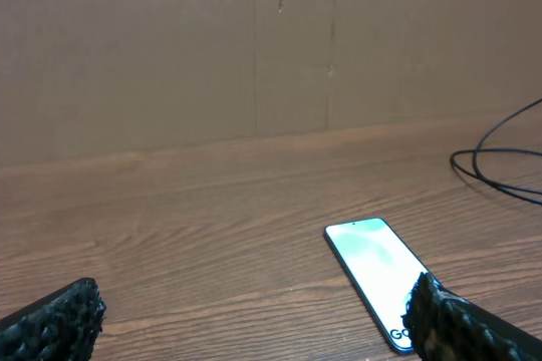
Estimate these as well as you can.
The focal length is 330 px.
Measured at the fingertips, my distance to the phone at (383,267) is 259 mm.
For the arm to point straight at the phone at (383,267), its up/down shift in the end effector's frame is 144 mm down.
